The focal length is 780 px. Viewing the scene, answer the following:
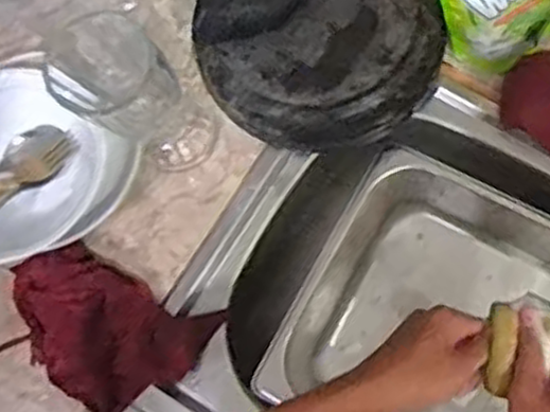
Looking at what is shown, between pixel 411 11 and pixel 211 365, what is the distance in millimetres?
366

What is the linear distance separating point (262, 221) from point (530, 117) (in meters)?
0.27

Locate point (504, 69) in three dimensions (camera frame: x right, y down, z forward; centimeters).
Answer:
(21.7, -13.0, 71.0)

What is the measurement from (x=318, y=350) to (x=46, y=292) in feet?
0.84

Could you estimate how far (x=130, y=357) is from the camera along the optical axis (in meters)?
0.73

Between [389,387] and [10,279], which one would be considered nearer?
[389,387]

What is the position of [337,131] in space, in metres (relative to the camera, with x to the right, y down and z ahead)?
(0.059, -0.069, 0.726)

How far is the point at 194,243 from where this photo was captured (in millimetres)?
747

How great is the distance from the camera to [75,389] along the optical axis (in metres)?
0.73

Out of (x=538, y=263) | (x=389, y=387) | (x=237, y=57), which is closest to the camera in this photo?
(x=389, y=387)

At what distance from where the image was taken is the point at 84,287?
29.02 inches

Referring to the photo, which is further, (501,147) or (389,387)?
(501,147)

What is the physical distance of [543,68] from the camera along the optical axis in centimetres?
70.4

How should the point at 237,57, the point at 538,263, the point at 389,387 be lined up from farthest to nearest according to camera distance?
the point at 538,263
the point at 237,57
the point at 389,387

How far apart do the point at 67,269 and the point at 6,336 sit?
89mm

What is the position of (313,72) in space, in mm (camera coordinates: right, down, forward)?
(34, -117, 686)

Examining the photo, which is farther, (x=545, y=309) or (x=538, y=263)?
(x=538, y=263)

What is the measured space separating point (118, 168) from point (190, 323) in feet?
0.50

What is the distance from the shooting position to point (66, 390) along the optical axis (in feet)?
2.41

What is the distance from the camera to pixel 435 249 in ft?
2.67

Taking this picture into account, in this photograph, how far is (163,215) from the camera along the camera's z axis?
762 millimetres

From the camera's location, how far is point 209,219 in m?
0.75

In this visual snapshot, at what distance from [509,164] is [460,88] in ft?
0.29
